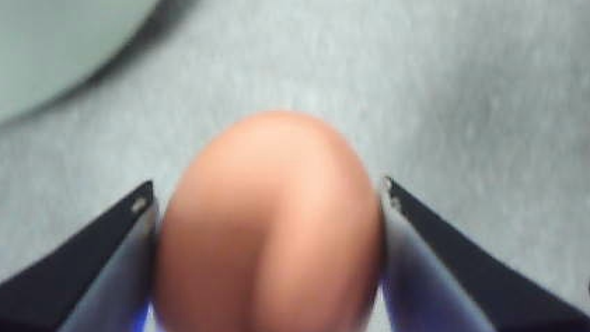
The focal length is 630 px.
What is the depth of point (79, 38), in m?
0.258
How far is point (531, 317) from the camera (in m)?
0.080
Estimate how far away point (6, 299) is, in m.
0.084
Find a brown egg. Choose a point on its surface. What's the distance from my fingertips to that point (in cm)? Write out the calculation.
Where the fingertips would meet: at (267, 196), depth ≈ 13.4 cm
Brown egg: at (271, 245), depth ≈ 10.1 cm
Ahead = object depth − fingertip depth = 10.1 − 13.4 = -3.3 cm
Right of the fingertips ≈ 0.1 cm
Down from the fingertips ≈ 0.1 cm
Total distance = √(ahead² + right² + down²) = √((-3.3)² + 0.1² + 0.1²) = 3.3 cm
